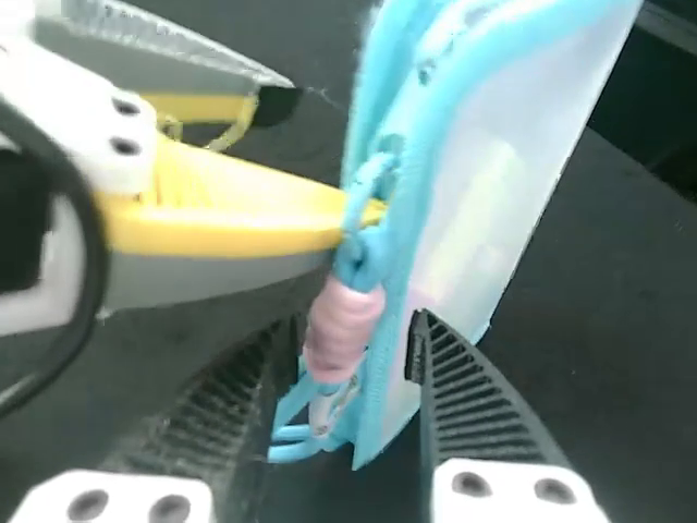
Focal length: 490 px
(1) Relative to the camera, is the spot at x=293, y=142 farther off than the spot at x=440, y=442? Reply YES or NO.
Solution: YES.
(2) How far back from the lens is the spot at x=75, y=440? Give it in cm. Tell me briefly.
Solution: Around 22.7 centimetres.
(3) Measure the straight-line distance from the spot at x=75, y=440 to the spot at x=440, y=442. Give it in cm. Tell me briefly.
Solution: 20.3 centimetres or so.
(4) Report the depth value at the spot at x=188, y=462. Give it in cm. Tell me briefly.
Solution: I'd estimate 8.4 centimetres.
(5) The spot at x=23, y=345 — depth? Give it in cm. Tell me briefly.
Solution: The spot at x=23, y=345 sits about 25.8 centimetres away.
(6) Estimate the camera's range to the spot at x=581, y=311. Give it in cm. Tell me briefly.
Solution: Roughly 32.1 centimetres from the viewpoint.
